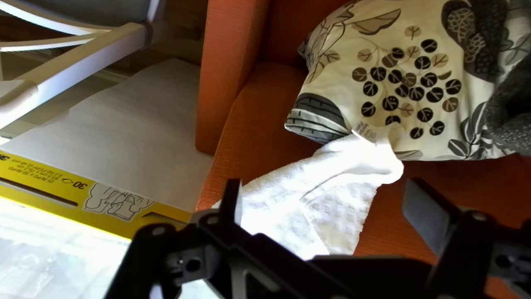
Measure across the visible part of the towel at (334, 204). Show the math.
Actual span: about 13.5 cm
Opposite edges: (311, 156), (355, 246)
Apparent span = sqrt((355 - 311)^2 + (246 - 156)^2) = 100 px
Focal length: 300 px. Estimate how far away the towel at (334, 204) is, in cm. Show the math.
Depth = focal length * actual span / apparent span = 300 * 13.5 / 100 = 40.5 cm
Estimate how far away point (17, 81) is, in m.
0.40
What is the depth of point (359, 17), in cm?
46.1
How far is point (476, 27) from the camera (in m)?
0.42
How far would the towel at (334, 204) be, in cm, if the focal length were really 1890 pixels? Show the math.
Depth = focal length * actual span / apparent span = 1890 * 13.5 / 100 = 255.2 cm
